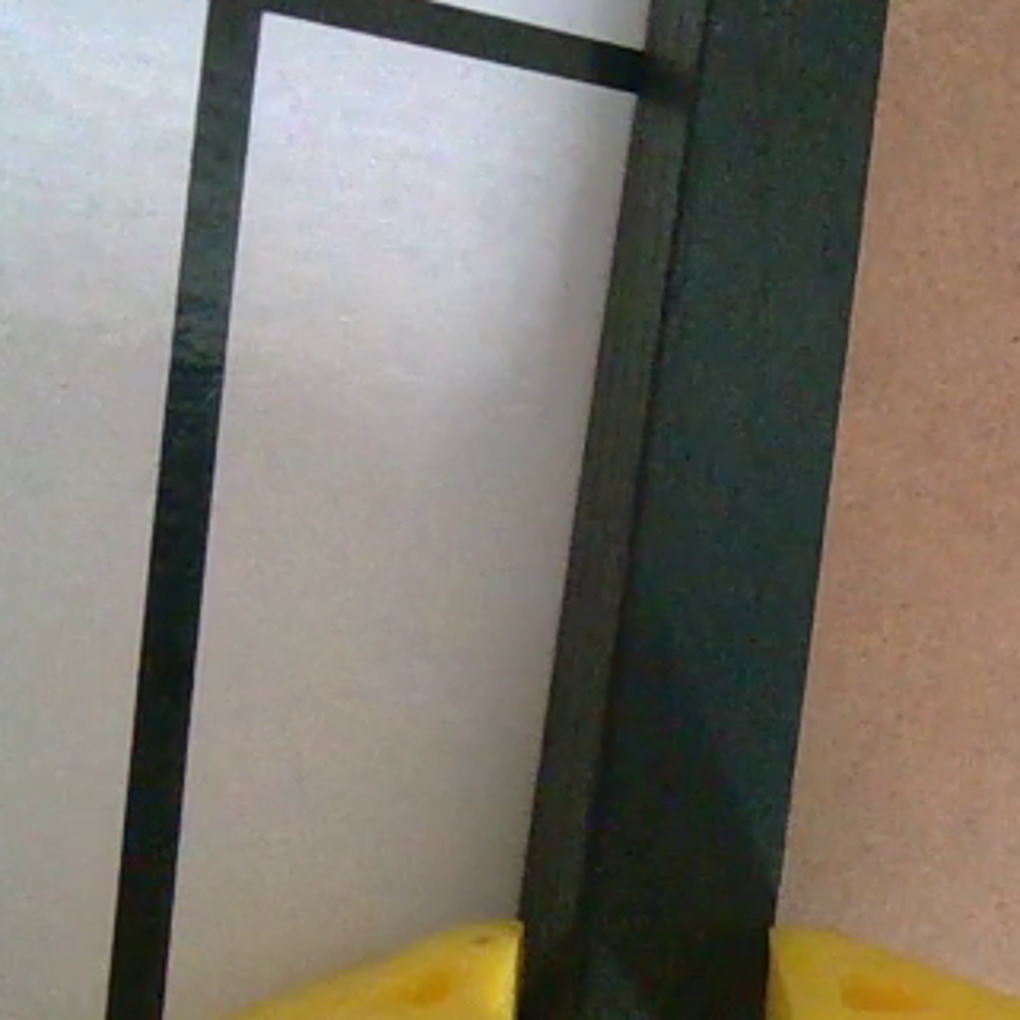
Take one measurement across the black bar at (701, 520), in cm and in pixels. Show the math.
Actual span ≈ 1.9 cm
Edges: (578, 505), (818, 536)
Span in the image = √((818 − 578)² + (536 − 505)²) = 242 px
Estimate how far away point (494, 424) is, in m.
0.101
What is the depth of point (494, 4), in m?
0.103
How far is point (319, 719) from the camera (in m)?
0.095
